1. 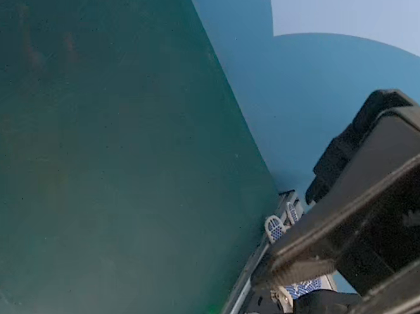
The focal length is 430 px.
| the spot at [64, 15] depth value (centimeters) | 42 |
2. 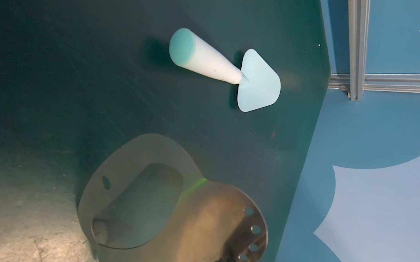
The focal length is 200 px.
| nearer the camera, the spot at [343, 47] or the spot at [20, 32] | spot at [20, 32] |
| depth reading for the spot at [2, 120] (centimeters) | 11 |
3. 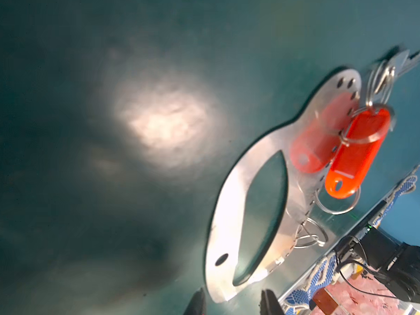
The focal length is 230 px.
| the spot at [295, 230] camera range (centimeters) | 16 |
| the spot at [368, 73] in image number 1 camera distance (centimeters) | 63 |
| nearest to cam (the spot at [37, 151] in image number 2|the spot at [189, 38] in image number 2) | spot at [37, 151] in image number 2 |
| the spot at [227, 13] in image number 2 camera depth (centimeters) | 23 |
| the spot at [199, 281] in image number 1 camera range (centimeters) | 48 |
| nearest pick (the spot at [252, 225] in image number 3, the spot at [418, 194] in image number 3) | spot at [252, 225] in image number 3 |
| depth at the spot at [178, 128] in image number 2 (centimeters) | 20 |
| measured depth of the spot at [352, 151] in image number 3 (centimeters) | 11 |
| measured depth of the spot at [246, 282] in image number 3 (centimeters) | 16 |
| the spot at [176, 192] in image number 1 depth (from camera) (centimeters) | 49 |
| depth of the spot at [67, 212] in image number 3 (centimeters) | 5 |
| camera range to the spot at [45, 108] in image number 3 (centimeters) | 4 |
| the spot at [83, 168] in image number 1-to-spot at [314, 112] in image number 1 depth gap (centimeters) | 29 |
